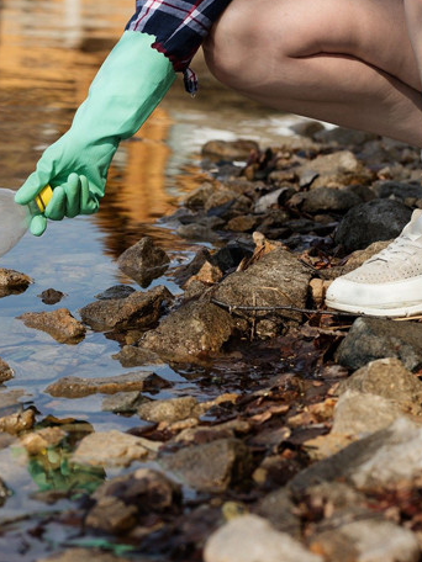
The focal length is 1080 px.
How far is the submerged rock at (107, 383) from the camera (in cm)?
228.1
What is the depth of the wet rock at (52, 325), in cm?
265.6
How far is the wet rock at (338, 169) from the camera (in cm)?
422.7
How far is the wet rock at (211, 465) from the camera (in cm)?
184.8
